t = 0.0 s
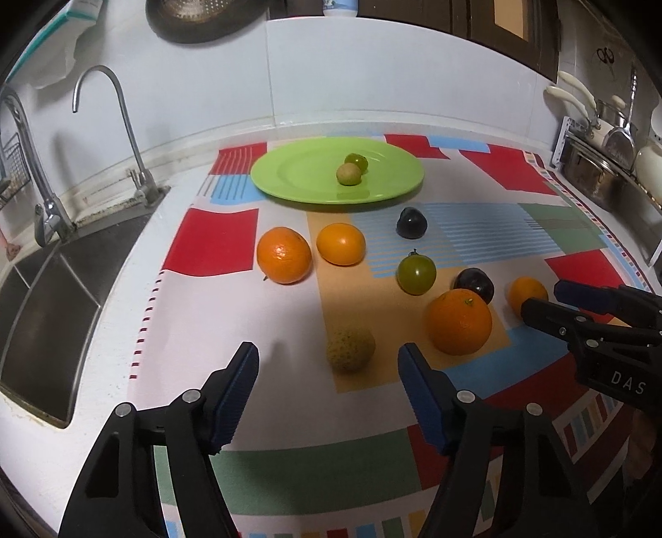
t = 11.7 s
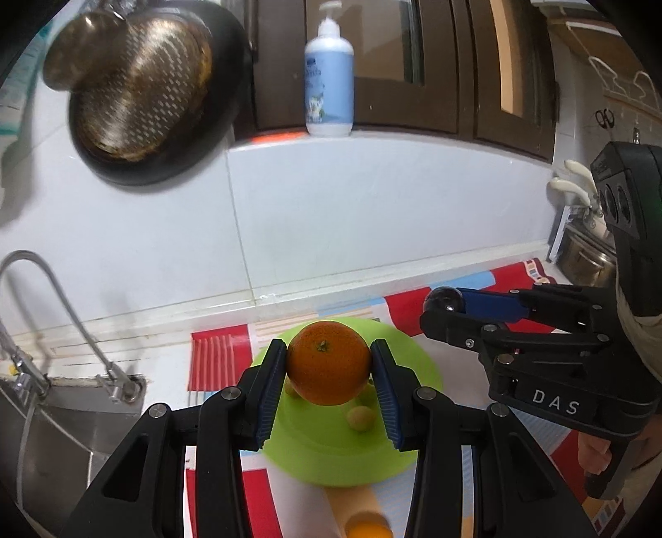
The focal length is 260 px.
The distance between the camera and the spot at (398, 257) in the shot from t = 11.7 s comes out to 37 centimeters.
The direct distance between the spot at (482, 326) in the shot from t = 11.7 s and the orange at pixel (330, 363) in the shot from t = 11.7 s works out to 7 centimeters.
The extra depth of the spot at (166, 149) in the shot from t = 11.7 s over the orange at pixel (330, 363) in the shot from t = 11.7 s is 8 centimeters.
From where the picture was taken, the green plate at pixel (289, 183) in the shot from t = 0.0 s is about 28 centimeters away.
